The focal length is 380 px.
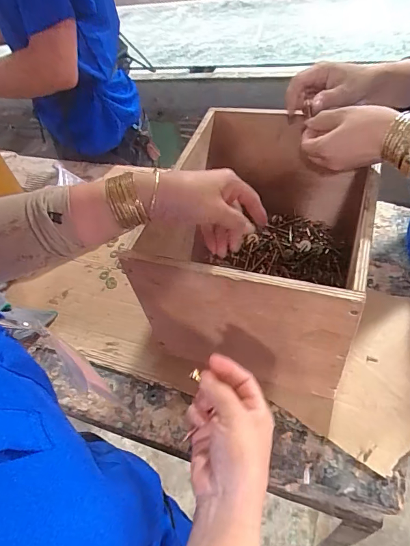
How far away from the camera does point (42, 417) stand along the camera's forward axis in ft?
0.782

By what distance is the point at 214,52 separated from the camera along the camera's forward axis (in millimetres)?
1623

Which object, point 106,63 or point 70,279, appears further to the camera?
point 106,63

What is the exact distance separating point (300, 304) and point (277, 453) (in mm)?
237

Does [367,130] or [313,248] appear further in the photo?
[313,248]

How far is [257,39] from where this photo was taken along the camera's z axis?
167.5cm

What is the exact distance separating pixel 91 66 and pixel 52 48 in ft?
0.461

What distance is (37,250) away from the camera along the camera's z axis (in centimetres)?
37.6

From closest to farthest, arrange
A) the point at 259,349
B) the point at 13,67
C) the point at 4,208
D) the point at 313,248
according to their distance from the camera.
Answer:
the point at 4,208 → the point at 259,349 → the point at 313,248 → the point at 13,67

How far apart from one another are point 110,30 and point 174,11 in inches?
60.63

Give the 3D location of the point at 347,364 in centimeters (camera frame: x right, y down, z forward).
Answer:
(20.7, 13.4, 55.1)

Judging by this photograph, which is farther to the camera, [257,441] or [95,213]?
[95,213]

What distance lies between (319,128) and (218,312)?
0.251 m

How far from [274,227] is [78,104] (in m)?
0.620

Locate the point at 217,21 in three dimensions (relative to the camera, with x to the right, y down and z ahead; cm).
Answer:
(6.6, -131.8, 198.6)

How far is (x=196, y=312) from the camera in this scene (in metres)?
0.461

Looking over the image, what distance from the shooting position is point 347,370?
547 millimetres

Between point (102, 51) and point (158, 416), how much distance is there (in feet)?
2.563

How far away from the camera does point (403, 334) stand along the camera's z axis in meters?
0.571

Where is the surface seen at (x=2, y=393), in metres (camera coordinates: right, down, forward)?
(-0.122, 0.073, 0.229)

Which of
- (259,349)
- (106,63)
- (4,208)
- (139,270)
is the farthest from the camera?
(106,63)

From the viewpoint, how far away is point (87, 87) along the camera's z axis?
899 mm

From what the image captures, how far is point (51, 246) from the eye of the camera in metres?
0.380
